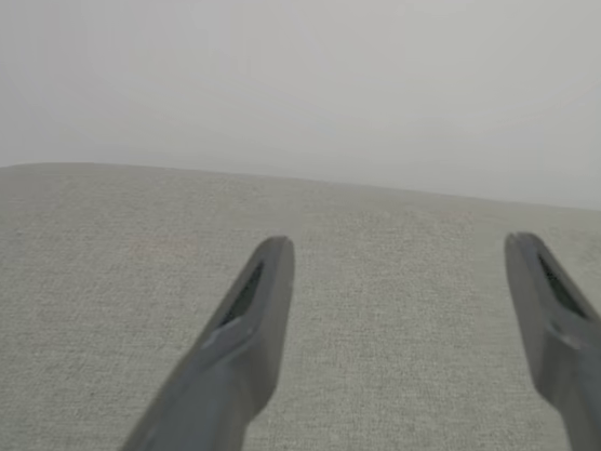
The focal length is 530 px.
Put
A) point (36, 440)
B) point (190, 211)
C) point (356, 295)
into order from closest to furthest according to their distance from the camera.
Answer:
point (36, 440) < point (356, 295) < point (190, 211)

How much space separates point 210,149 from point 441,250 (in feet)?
1.271

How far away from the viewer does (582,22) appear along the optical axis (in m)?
0.552

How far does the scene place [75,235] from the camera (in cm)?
40.7

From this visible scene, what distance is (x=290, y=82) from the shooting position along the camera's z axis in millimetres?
619

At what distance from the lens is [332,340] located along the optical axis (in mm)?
303

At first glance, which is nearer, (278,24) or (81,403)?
(81,403)

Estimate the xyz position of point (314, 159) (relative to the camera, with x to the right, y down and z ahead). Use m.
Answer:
(0.018, -0.084, 0.670)

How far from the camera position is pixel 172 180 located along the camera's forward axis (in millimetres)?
475

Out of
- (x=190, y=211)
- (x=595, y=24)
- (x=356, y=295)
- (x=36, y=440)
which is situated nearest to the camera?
(x=36, y=440)

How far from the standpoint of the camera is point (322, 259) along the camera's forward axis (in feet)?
1.190

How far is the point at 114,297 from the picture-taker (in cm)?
34.3

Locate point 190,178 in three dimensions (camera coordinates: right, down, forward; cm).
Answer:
(-9.0, -4.1, 47.2)

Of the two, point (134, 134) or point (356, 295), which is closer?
point (356, 295)

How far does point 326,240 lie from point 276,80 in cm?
30.2

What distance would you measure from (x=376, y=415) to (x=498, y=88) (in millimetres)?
473

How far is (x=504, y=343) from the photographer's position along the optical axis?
289mm

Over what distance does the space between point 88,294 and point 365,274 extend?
0.165 meters

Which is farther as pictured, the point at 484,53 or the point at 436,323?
the point at 484,53

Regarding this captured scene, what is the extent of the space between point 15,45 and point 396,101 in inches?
16.68

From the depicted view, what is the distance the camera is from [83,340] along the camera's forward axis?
31.2cm

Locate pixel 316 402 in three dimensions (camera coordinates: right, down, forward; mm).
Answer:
(9, 85, 270)

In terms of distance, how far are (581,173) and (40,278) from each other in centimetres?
61.6
